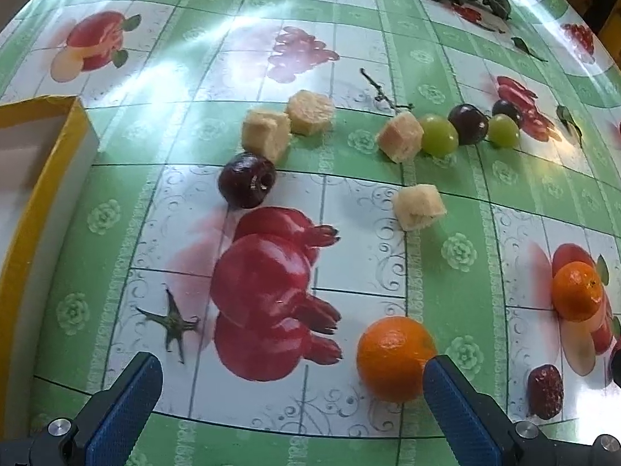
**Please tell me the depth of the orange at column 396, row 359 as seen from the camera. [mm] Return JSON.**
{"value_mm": 123}

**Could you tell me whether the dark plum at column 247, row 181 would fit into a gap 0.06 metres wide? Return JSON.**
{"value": true}

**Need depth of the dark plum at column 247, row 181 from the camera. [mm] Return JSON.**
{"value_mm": 159}

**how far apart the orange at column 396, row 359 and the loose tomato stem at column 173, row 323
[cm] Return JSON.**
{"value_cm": 10.1}

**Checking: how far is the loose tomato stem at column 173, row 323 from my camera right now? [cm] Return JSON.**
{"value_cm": 15.2}

